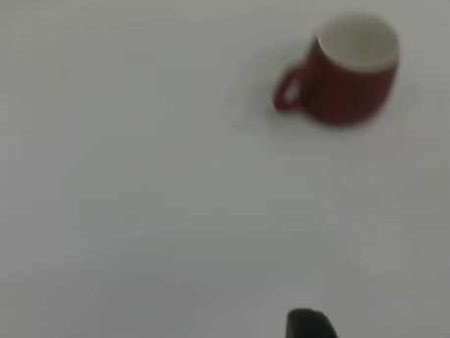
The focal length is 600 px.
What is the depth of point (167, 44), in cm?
67.5
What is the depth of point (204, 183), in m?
0.583
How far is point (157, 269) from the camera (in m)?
0.537
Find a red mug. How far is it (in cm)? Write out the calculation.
Location: (344, 80)
Opposite edges: (311, 49), (380, 105)
Apparent size = sqrt((380 - 311)**2 + (105 - 49)**2) = 89 px
Real size ~ 9.0 cm
Distance from the camera = focal length * real size / apparent size = 600 * 9.0 / 89 = 60.7 cm
